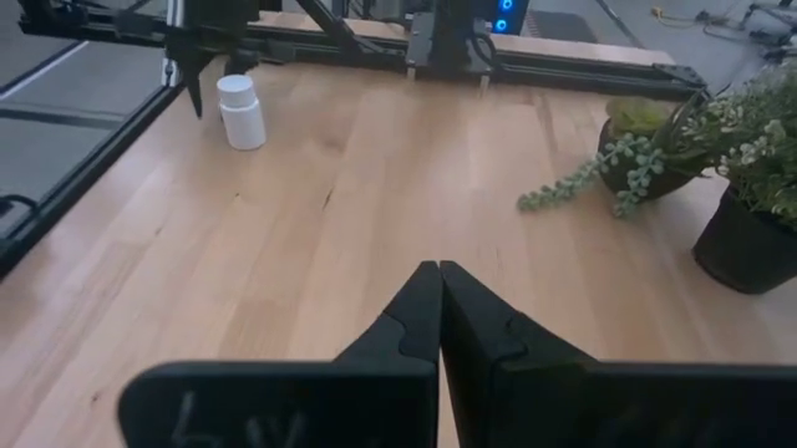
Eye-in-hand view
How much is the width of the white cap in meters? Format: JSON
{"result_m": 0.033}

How far into the scene is the potted plant @ (x=643, y=163), counting from the camera in meters? Format: JSON
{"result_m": 0.373}

How far is the white cap @ (x=237, y=86) away from the potted plant @ (x=643, y=163) in meters? Format: JSON
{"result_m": 0.398}

